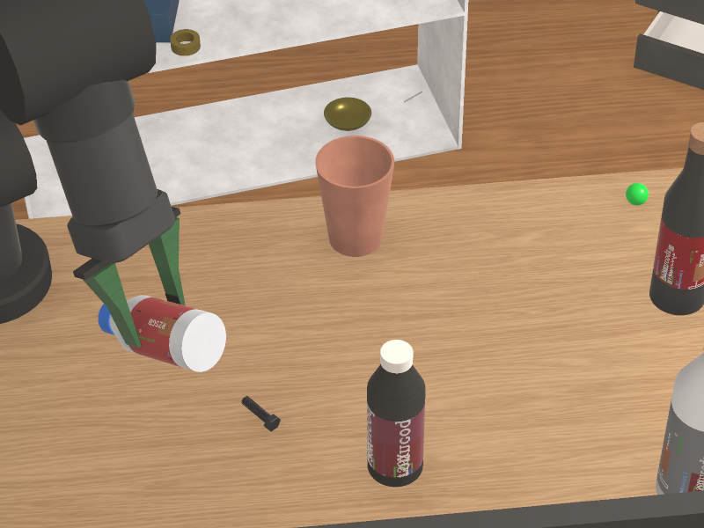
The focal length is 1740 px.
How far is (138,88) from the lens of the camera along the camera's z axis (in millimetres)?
3474

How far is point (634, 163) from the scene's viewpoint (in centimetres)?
330.3

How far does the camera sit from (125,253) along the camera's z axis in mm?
1368

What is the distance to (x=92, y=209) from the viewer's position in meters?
1.355

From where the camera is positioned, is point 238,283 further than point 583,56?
No

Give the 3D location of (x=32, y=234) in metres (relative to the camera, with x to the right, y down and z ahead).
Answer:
(-0.349, -0.032, 1.903)

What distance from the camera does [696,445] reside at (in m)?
1.595

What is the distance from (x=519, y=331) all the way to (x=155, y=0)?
140.8 centimetres

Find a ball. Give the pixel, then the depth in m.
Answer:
(637, 194), 1.960 m

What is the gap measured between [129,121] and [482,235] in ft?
2.243

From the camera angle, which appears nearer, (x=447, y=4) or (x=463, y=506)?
(x=463, y=506)

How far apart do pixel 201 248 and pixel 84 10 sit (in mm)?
680

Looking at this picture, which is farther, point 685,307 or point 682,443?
point 685,307

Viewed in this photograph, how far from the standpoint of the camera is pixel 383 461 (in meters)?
1.675

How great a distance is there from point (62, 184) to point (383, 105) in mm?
2094

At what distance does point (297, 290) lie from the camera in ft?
6.193

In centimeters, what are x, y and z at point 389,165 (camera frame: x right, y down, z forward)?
(4.0, -10.7, 187.7)

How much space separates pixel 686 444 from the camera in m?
1.601

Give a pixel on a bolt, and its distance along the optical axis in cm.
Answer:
(261,414), 175.0 cm
